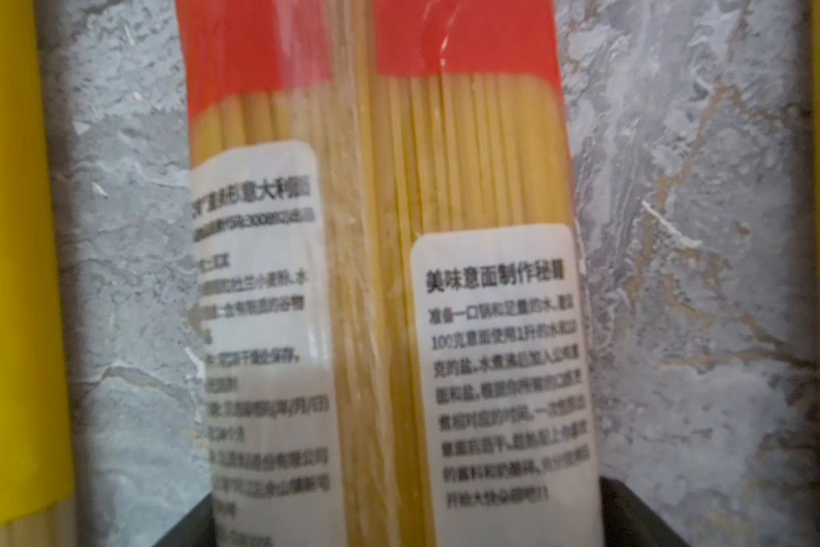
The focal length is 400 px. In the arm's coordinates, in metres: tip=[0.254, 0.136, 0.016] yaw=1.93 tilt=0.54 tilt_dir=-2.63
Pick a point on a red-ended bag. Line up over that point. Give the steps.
Red-ended bag: pixel (384, 113)
Where the gripper would land: (409, 505)
Offset right in the image ≈ -0.001 m
Offset up in the image ≈ 0.076 m
Image right, in the arm's axes = (cos(yaw), sin(yaw)) = (cos(1.93), sin(1.93)) = (-0.352, 0.936)
Image up, in the arm's axes = (-sin(yaw), cos(yaw)) = (-0.936, -0.352)
Move = offset right × image right + offset up × image up = -0.001 × (-0.352, 0.936) + 0.076 × (-0.936, -0.352) = (-0.071, -0.028) m
New position = tip + move = (0.254, 0.136) + (-0.071, -0.028) = (0.183, 0.108) m
Distance to move = √((-0.071)² + (-0.028)²) = 0.076 m
Lined up before the move (within 0.02 m)? 0.076 ≥ 0.02, so no
